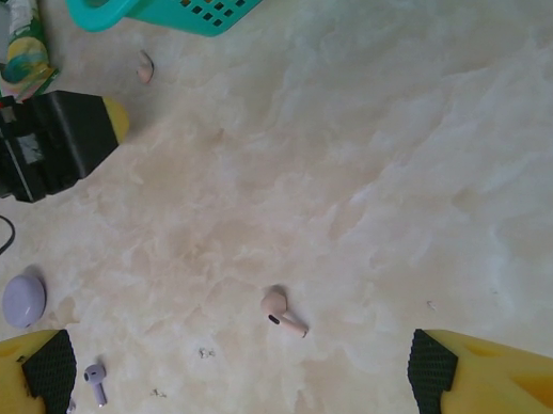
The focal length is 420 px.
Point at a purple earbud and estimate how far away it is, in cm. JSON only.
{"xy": [96, 383], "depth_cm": 33.2}
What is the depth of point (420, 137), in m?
0.233
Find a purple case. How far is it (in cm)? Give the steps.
Position in the image: (22, 298)
Edge pixels: (24, 273), (24, 328)
Size in the image = 328 - 273 = 55 px
Actual size ≈ 4.9 cm
Depth = focal length × actual size / size in the image = 420 × 4.9 / 55 = 37.4 cm
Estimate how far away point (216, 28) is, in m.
0.302
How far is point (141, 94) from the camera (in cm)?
36.5
